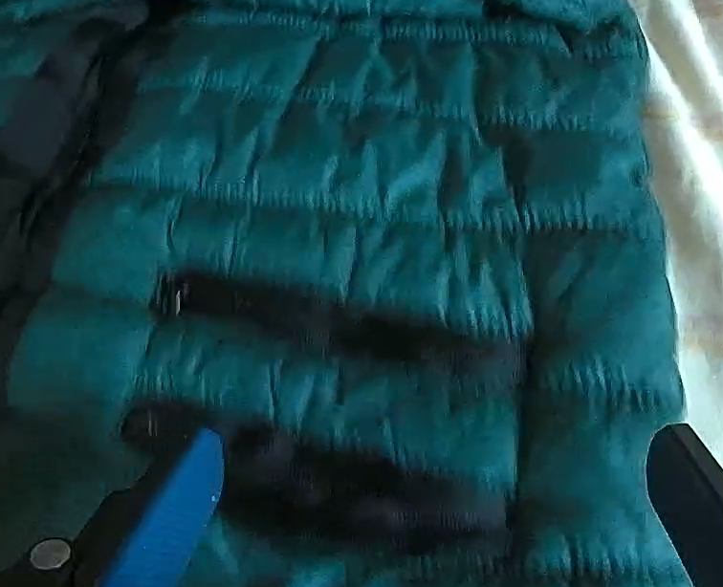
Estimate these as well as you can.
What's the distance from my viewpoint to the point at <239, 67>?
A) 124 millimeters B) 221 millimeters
B)
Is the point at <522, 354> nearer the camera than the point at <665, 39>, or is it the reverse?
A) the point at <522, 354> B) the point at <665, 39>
A)
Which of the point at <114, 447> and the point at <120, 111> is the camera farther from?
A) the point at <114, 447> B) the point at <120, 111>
B)
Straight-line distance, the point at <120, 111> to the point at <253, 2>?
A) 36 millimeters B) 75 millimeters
B)
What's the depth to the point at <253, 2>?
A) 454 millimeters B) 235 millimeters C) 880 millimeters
B)
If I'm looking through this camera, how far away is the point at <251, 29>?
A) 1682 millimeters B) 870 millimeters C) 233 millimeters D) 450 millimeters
C)
